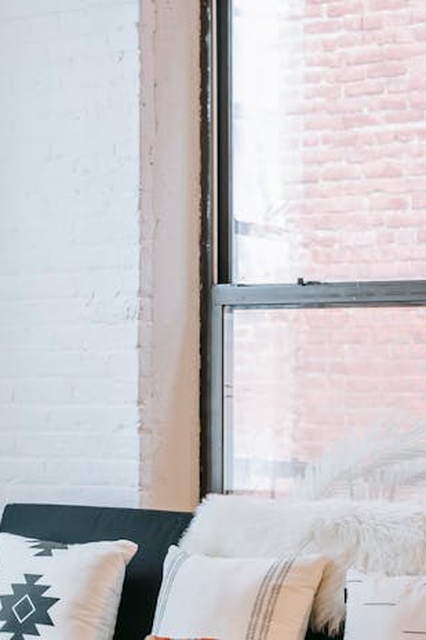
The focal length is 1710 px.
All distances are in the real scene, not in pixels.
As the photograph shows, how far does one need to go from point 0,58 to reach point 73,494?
136 cm

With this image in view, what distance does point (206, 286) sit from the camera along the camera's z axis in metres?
5.18

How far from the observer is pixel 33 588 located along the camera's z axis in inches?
178

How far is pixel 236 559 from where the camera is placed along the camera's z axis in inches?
170

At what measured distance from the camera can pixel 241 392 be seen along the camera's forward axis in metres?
5.11

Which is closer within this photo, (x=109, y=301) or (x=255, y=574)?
(x=255, y=574)

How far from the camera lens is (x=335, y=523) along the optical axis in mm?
4316

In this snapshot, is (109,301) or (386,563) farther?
(109,301)

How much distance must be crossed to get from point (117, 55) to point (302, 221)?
0.73 metres

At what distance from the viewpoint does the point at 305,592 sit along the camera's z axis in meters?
4.16

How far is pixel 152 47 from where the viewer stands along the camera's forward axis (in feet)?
16.7

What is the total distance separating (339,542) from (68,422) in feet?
3.90

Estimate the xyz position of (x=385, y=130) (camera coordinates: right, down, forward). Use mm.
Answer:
(480, -525, 4837)

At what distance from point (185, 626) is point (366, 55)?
5.64 feet

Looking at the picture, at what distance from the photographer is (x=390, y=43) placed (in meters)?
4.84

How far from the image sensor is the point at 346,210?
4.91 meters

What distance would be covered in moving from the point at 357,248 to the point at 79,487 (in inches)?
43.4

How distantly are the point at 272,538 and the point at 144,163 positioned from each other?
1265 mm

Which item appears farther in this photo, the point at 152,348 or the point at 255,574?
the point at 152,348

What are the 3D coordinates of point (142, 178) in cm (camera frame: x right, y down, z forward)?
(-21, -41, 504)

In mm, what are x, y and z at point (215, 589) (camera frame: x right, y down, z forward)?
(7, 671, 4216)
